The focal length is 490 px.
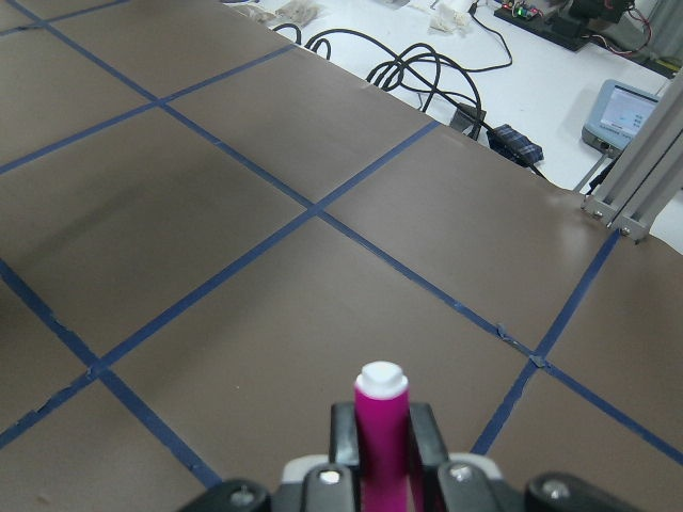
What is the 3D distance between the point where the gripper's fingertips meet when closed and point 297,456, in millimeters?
201

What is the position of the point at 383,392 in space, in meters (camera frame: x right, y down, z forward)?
(0.010, 0.039, 0.139)

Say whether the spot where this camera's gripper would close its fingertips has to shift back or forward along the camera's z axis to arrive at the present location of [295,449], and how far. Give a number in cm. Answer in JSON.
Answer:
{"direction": "forward", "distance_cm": 18.2}

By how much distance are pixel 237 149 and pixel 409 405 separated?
17.58 inches

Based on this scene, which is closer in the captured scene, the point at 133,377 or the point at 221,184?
the point at 133,377

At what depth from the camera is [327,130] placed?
590 millimetres

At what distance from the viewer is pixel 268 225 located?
0.476m

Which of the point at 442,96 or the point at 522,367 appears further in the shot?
the point at 442,96

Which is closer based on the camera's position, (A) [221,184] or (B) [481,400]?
(B) [481,400]

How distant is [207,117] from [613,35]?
37.15 inches

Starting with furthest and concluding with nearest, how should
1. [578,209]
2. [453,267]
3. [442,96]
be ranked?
[442,96] > [578,209] > [453,267]

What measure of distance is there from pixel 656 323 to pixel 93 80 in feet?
2.197

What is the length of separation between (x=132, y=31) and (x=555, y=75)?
741 mm

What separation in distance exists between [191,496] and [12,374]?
0.521 ft

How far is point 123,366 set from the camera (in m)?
0.364

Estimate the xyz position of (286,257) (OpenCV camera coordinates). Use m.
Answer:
(-0.056, 0.004, 0.454)

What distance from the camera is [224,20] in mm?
736

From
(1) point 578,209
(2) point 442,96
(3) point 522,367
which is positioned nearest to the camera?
(3) point 522,367

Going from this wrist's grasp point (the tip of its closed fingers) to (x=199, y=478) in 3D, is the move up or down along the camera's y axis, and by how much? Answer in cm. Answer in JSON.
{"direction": "down", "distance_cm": 8.7}

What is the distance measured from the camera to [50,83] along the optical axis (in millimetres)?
576

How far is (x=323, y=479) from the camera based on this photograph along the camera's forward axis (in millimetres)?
111

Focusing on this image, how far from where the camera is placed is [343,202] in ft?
1.682

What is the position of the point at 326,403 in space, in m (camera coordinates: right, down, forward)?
(-0.016, 0.112, 0.367)

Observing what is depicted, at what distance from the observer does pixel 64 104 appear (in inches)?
21.85

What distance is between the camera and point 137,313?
0.395m

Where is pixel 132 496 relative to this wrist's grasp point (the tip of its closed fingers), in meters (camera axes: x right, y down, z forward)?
(-0.146, 0.093, 0.149)

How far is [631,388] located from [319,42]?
678 millimetres
